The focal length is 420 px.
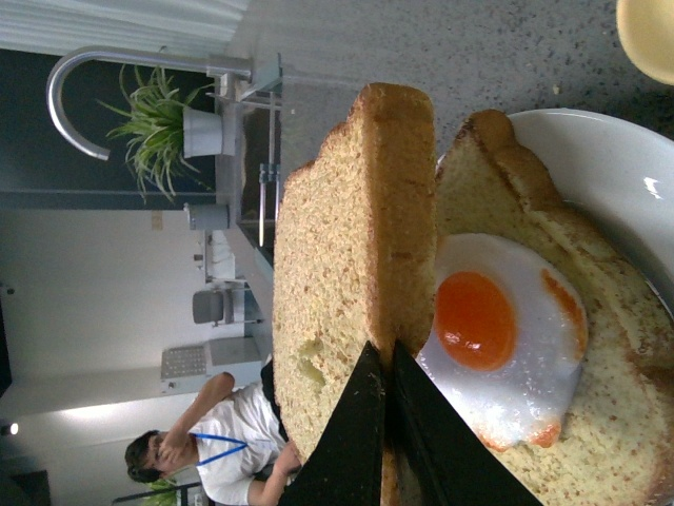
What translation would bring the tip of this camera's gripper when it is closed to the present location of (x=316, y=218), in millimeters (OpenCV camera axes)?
(-15, -35, 37)

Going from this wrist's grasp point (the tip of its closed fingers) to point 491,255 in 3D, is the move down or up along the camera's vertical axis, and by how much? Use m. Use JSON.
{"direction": "up", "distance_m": 0.023}

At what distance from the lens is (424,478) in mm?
66

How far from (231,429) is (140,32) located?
1.362 metres

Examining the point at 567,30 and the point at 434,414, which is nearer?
the point at 434,414

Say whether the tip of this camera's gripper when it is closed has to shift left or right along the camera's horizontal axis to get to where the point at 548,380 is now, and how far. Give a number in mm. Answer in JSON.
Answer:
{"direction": "right", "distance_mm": 61}

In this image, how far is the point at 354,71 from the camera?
36.5cm

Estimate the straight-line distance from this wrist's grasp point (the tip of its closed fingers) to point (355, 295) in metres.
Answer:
0.014

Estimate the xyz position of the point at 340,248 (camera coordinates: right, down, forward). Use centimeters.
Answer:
(0.1, -0.3, 11.4)

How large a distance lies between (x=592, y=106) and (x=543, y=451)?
129 millimetres

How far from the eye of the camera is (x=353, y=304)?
106 mm

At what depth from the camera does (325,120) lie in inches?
17.31

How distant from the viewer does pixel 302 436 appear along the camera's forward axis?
0.150 m

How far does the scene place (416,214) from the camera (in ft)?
0.319

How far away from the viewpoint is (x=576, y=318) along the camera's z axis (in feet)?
0.412

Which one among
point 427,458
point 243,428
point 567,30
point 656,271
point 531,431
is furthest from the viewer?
point 243,428

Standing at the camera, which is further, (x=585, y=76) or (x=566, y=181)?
(x=585, y=76)

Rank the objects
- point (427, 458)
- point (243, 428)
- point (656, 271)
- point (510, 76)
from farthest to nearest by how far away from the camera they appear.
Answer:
1. point (243, 428)
2. point (510, 76)
3. point (656, 271)
4. point (427, 458)

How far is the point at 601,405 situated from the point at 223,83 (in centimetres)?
88.3

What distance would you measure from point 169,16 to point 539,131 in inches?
44.05

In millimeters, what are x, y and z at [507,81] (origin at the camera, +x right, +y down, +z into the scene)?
(80, -84, 198)

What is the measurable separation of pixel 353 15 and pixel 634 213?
322mm

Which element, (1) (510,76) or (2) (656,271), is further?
(1) (510,76)

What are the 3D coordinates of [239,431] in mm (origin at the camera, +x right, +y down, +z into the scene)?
(-375, 665, 1597)

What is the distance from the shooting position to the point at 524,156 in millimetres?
144

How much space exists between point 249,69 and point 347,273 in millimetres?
857

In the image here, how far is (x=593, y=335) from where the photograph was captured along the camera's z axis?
0.127 metres
